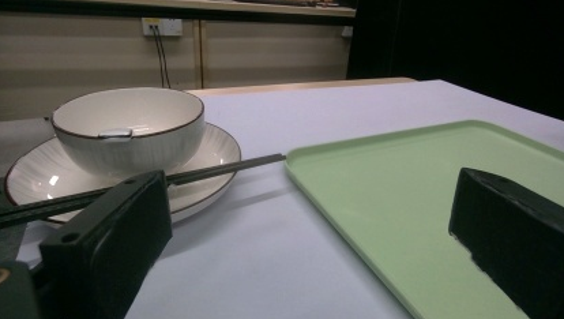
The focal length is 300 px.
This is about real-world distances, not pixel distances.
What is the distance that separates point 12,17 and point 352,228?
5.196ft

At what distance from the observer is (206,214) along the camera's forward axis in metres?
0.250

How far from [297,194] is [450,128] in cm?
30.5

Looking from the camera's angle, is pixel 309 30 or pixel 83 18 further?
pixel 309 30

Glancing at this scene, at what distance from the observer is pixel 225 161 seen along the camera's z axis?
0.963 feet

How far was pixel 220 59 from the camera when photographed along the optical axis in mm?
1652

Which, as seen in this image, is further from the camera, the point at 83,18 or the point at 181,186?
the point at 83,18

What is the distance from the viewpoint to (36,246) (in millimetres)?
206

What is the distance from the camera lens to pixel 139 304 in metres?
0.177

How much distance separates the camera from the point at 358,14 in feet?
5.177

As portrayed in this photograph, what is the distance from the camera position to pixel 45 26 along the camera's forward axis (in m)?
1.227

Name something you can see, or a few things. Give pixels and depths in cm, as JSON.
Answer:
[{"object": "chopsticks", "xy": [226, 166], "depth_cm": 24.9}]

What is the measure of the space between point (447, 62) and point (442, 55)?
1.48 inches

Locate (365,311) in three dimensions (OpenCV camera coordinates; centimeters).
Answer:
(5.3, 9.7, 18.7)

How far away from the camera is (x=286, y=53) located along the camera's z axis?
1.825 meters

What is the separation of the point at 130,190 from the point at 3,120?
1.734 m

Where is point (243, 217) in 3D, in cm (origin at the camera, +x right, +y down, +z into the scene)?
(-3.3, 4.9, 25.1)

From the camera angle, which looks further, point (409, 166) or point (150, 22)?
point (150, 22)
